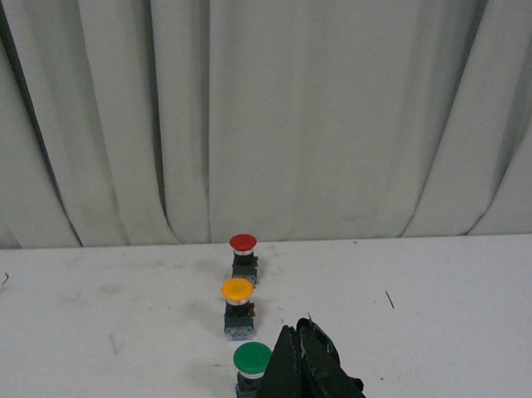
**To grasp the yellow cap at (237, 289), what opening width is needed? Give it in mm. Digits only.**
37

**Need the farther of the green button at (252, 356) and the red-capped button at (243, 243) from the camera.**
red-capped button

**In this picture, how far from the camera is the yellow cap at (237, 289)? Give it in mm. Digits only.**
472

